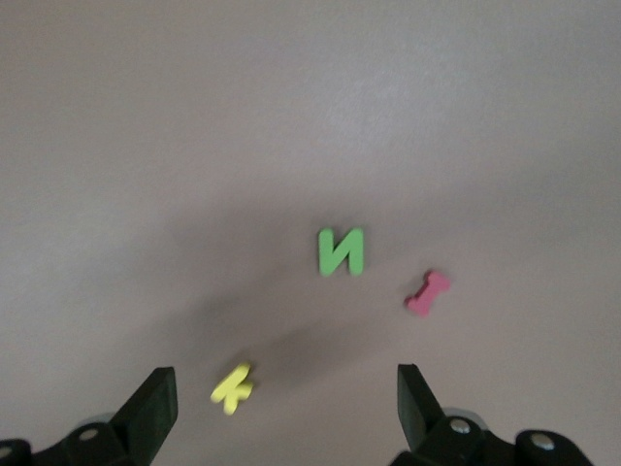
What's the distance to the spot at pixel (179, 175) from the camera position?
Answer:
About 0.256 m
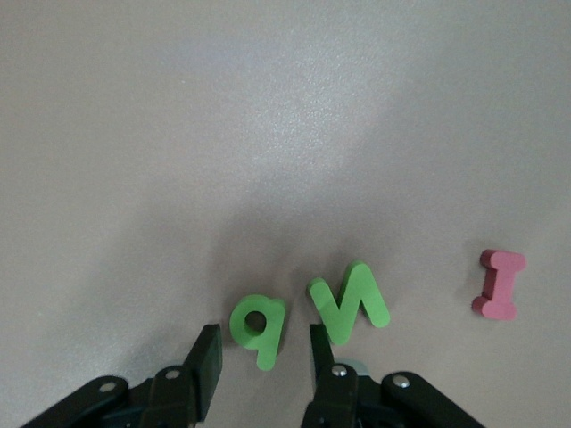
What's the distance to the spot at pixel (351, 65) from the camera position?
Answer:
About 0.159 m
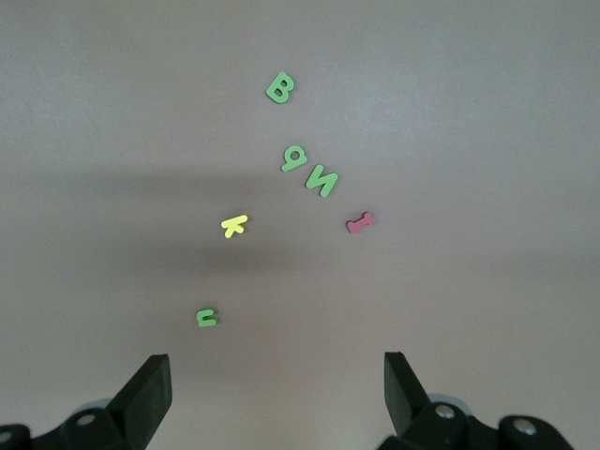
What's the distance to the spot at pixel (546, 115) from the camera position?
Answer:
About 0.426 m
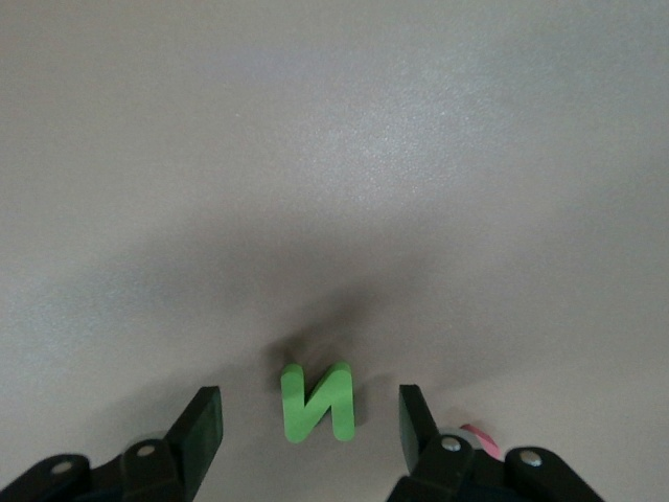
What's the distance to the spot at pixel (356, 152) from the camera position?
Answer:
About 0.164 m
